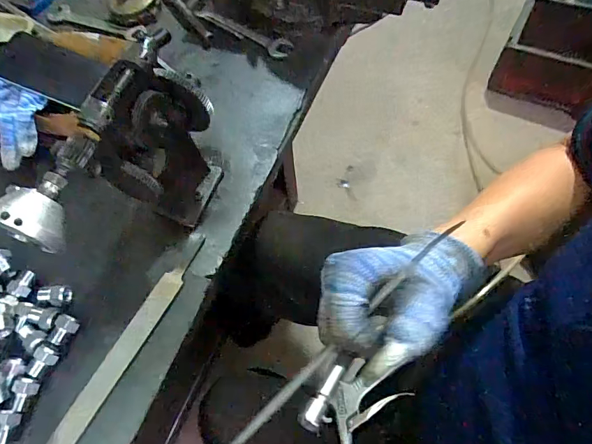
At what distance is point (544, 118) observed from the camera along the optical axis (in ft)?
4.064

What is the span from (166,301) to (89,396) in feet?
0.368

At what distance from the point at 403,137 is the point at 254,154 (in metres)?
0.837

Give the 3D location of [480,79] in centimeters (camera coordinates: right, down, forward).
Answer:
(54.1, -42.1, 126.5)

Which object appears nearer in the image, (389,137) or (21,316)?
(21,316)

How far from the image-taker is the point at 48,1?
623 mm

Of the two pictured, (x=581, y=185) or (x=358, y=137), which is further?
(x=358, y=137)

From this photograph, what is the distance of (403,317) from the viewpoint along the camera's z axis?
231 millimetres

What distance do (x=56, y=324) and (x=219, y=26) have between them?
459 millimetres

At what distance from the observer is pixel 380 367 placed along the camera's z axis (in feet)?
0.696

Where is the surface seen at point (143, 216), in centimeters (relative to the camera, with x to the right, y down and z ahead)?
(-17.0, -0.7, 45.1)

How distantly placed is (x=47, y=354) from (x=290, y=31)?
507 millimetres

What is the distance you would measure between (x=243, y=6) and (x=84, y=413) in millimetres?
561

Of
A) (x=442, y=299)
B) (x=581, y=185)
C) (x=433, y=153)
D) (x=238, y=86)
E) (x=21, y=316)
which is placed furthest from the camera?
(x=433, y=153)

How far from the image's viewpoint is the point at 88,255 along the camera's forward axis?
43.9 cm

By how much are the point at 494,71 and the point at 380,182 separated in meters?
0.476

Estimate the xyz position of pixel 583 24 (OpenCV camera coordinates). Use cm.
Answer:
(81.4, -56.4, 123.8)

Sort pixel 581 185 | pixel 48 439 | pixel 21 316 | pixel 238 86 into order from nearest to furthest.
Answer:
1. pixel 581 185
2. pixel 48 439
3. pixel 21 316
4. pixel 238 86

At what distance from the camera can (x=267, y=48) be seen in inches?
23.29

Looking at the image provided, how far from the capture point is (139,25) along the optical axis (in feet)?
2.012

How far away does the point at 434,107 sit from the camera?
4.321 ft

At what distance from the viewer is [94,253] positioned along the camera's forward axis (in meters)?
0.441

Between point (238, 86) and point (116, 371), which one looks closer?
point (116, 371)
